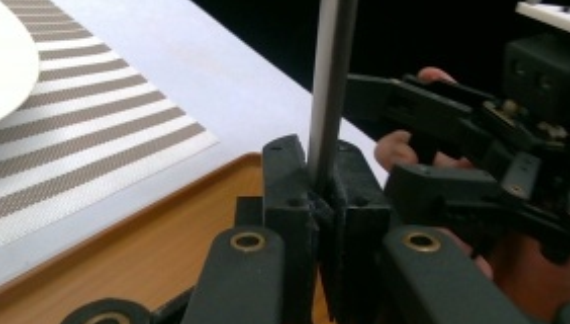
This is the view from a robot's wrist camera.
lens-to-surface at x=558, y=71 distance	194 millimetres
estimated depth of the surface at x=496, y=193	169 millimetres
the surface at x=184, y=235 depth	257 millimetres
the surface at x=174, y=19 camera range	514 millimetres
nearer the camera, the surface at x=213, y=71 or the surface at x=106, y=290	The surface at x=106, y=290
the surface at x=5, y=270 range from camera	187 millimetres
distance from the surface at x=106, y=290 to the surface at x=184, y=235	63 millimetres
